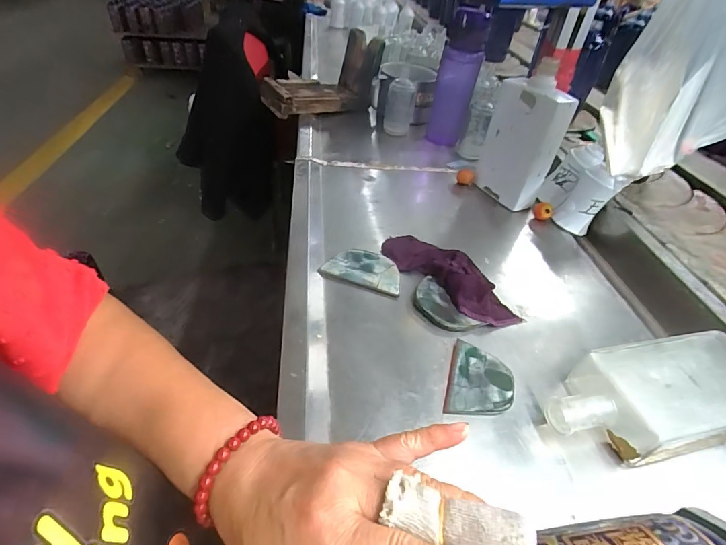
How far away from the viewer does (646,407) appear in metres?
0.327

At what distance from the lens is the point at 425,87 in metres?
0.876

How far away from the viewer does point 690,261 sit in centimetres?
52.7

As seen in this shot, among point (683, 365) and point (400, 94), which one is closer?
point (683, 365)

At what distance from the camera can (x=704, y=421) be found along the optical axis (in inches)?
12.75

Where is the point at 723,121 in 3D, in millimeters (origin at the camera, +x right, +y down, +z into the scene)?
(411, -172, 449)

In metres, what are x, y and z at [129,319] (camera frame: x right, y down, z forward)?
(-0.181, 0.036, 0.305)

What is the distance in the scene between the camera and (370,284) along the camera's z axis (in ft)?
1.507

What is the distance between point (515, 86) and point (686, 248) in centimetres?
33.5

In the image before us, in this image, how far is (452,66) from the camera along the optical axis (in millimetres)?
772

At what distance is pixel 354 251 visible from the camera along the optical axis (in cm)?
49.6

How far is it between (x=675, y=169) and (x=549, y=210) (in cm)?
29.2

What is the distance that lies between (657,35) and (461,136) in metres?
0.454

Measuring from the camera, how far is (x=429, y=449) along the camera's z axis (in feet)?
0.733

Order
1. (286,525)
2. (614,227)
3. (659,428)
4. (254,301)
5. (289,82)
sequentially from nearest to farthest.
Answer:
1. (286,525)
2. (659,428)
3. (614,227)
4. (289,82)
5. (254,301)

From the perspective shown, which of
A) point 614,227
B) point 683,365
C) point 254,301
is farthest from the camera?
point 254,301

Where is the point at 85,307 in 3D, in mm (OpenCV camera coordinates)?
(-196, 25, 278)

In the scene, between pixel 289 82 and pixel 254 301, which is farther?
pixel 254 301

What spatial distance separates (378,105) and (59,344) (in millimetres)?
785

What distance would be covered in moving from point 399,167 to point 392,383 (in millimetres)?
453

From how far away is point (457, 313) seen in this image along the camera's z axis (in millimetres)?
437

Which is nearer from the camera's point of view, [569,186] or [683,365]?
[683,365]

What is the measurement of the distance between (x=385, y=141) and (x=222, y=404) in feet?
2.260
